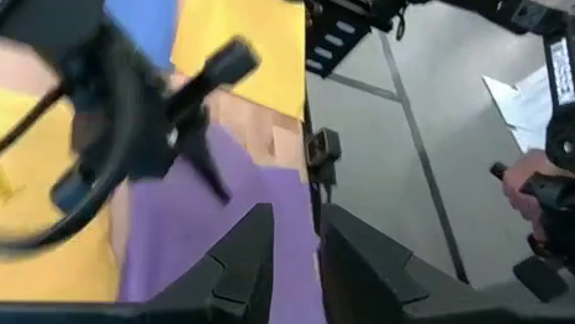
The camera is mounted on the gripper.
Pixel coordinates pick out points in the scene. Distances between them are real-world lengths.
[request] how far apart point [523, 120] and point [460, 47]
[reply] 727 millimeters
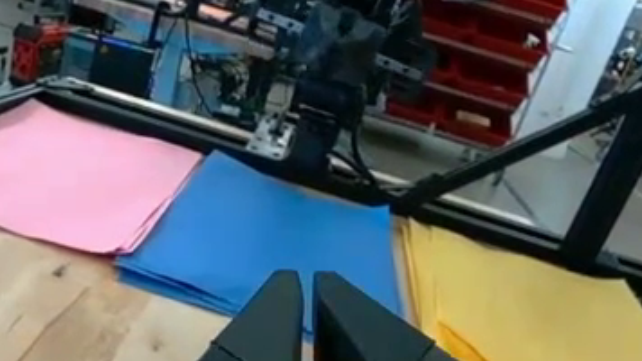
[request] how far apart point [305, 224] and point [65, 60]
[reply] 3236 millimeters
